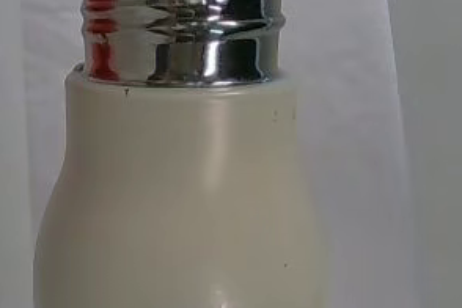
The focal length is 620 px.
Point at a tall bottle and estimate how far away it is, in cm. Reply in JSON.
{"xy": [179, 267], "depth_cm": 11.5}
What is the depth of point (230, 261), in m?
0.116
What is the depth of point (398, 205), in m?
0.499
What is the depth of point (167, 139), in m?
0.112
